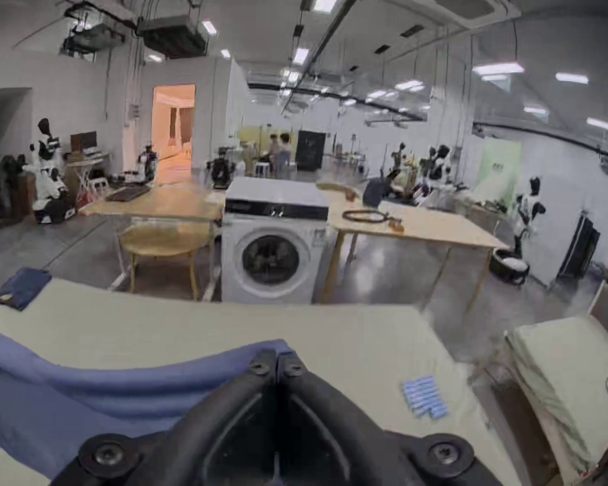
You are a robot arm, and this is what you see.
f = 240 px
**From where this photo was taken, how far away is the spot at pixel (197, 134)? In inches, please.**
It's roughly 204.2 inches from the lens.

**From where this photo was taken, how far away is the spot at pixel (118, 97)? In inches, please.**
It's roughly 148.3 inches from the lens.

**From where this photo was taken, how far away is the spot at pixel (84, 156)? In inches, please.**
It's roughly 124.0 inches from the lens.

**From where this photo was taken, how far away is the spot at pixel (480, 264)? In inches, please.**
It's roughly 132.2 inches from the lens.

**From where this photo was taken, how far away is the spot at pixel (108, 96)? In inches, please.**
It's roughly 144.8 inches from the lens.

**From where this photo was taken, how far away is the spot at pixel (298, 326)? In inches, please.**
It's roughly 33.7 inches from the lens.

